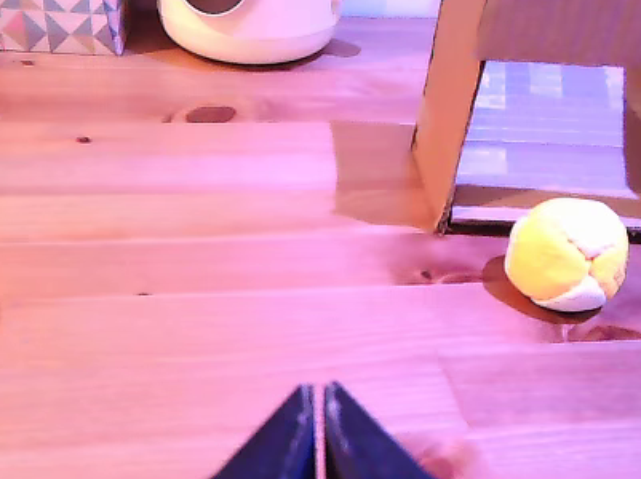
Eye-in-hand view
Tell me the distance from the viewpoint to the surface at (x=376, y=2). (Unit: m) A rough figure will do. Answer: The camera is 0.65 metres from the surface at (x=376, y=2).
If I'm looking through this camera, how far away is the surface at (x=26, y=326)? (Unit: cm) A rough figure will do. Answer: About 30 centimetres from the camera.
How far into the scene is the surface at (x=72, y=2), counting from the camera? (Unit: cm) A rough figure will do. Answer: Looks like 51 centimetres.
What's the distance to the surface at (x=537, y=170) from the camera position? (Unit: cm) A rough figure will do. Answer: The camera is 41 centimetres from the surface at (x=537, y=170).
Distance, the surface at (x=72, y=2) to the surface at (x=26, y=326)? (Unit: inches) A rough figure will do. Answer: About 12 inches.
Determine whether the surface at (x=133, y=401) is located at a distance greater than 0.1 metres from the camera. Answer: yes
